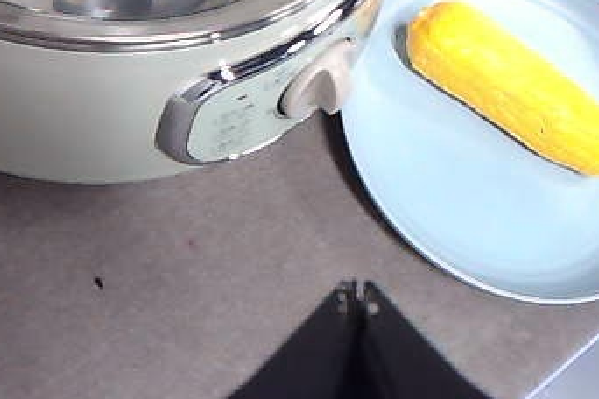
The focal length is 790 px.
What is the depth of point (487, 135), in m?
0.425
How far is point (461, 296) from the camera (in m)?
0.391
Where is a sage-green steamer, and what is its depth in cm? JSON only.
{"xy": [11, 102], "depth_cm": 27.3}
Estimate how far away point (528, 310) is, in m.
0.397
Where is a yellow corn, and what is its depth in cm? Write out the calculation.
Position in the image: (517, 84)
Endpoints: (496, 125), (544, 56)
Size in the image = sqrt((544 - 496)^2 + (125 - 56)^2) = 84 px
Real size ≈ 4.4 cm
Depth = focal length * real size / size in the image = 790 * 4.4 / 84 = 41.4 cm
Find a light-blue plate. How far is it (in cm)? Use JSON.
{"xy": [484, 226], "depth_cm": 40.3}
